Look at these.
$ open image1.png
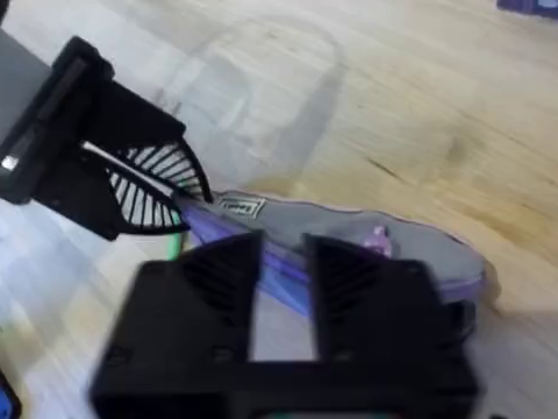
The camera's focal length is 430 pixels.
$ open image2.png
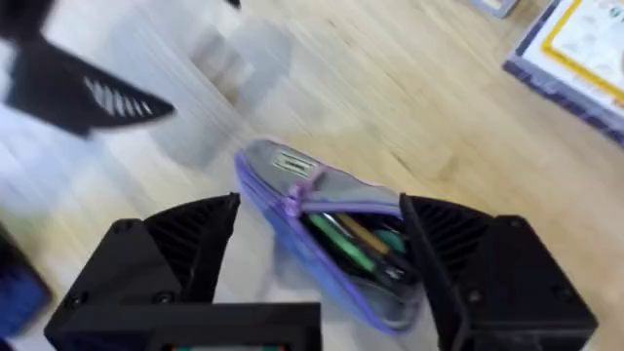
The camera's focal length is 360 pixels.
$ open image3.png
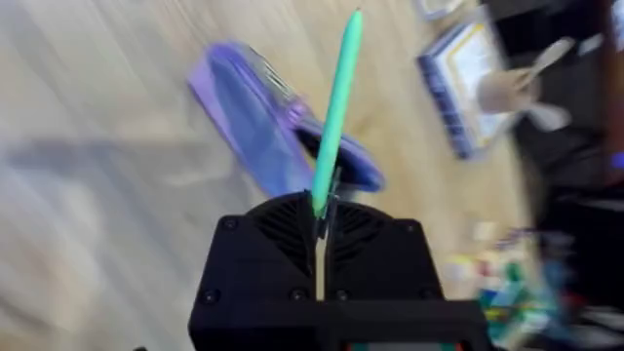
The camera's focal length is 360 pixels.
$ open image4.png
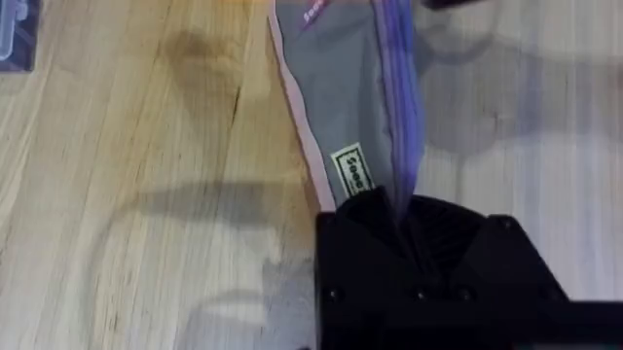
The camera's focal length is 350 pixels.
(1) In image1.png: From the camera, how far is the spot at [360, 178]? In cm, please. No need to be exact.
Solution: The depth is 33 cm.
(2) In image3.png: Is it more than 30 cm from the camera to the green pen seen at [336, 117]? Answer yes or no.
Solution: No.
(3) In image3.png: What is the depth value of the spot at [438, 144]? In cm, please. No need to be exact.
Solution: The depth is 55 cm.
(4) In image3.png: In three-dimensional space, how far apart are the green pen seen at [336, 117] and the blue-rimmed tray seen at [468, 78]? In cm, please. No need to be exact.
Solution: It comes to 39 cm.
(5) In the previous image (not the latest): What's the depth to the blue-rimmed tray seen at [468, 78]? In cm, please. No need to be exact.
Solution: That's 51 cm.
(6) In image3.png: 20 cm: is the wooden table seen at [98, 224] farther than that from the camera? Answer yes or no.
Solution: Yes.
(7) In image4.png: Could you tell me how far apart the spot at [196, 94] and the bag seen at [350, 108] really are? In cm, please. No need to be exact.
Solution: roughly 13 cm
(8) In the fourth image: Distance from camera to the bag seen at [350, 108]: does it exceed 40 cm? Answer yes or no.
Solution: No.
